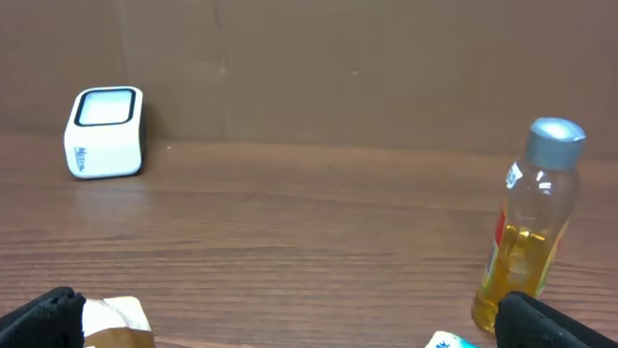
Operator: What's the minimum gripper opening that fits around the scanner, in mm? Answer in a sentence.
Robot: The physical width of the scanner comes out to 92 mm.
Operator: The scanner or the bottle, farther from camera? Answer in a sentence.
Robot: Between the scanner and the bottle, the one lying at greater depth is the scanner.
